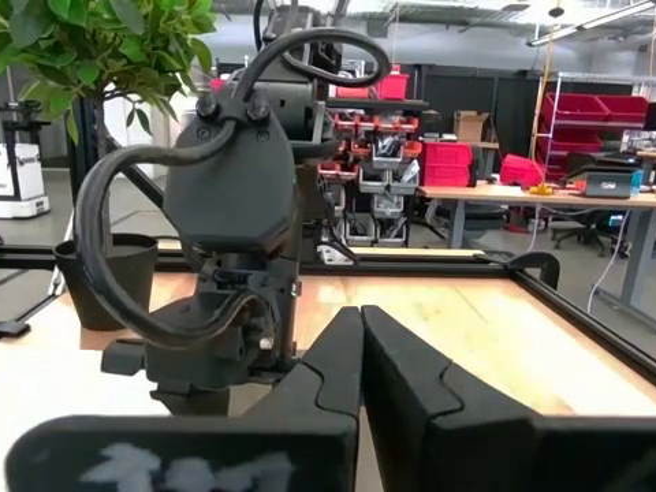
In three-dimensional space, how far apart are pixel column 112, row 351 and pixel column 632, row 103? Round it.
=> Approximately 4.35 m.
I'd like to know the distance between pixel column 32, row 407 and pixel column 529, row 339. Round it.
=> Approximately 0.52 m.
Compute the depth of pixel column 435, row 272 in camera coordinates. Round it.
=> Approximately 0.74 m.
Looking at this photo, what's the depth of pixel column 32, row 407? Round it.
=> Approximately 0.35 m.
